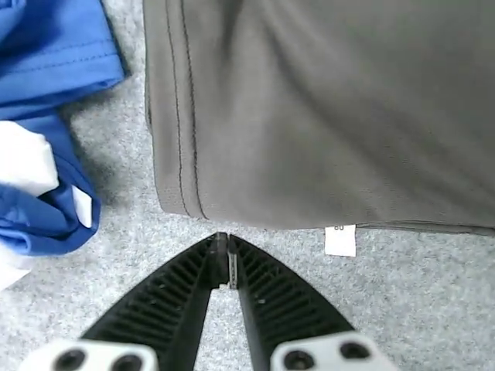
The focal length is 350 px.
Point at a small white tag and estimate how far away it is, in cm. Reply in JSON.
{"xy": [341, 236], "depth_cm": 18.3}
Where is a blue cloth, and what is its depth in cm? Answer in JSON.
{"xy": [59, 58], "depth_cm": 14.7}
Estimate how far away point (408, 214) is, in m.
0.17
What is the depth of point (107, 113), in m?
0.17
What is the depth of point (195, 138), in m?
0.16
